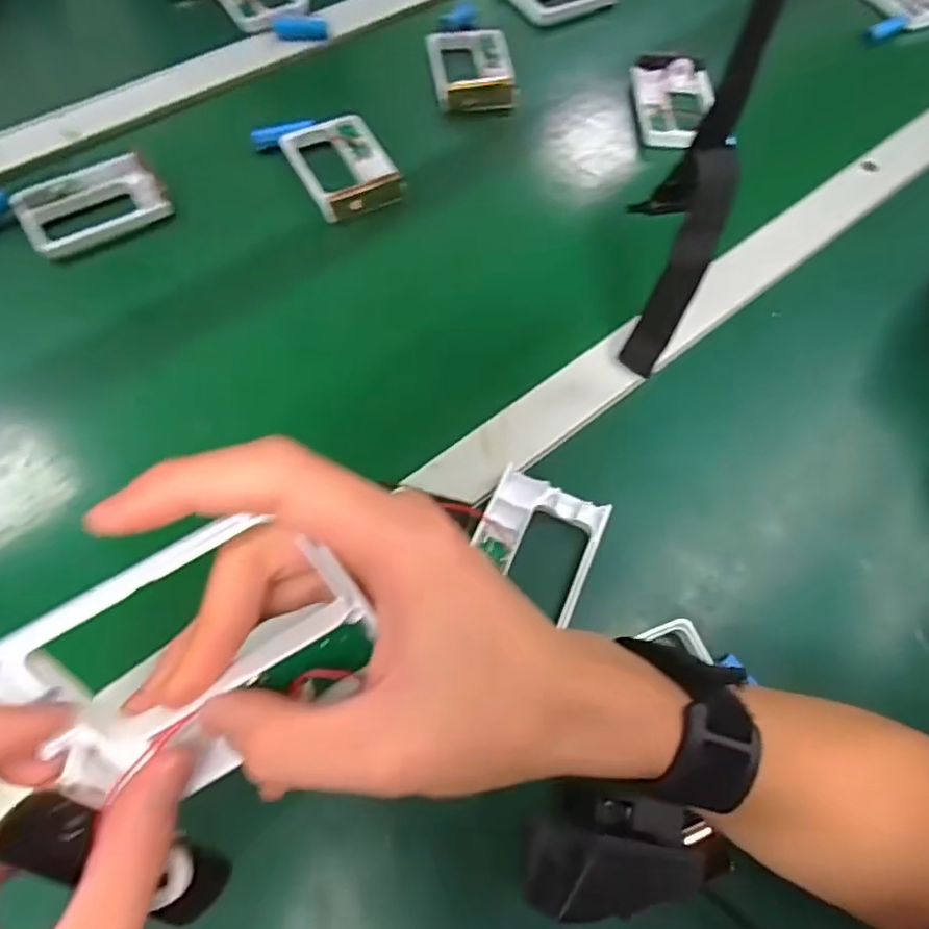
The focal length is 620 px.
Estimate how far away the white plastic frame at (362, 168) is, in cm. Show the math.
Endpoints: (315, 123), (372, 210)
Actual size ≈ 8.3 cm
Size in pixels = √((372 - 315)² + (210 - 123)²) = 104 px
Distance = focal length · actual size / size in pixels = 620 · 8.3 / 104 = 49.5 cm
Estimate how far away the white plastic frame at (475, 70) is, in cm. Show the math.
Endpoints: (430, 68), (513, 68)
Actual size ≈ 7.6 cm
Size in pixels = 513 - 430 = 83 px
Distance = focal length · actual size / size in pixels = 620 · 7.6 / 83 = 56.8 cm
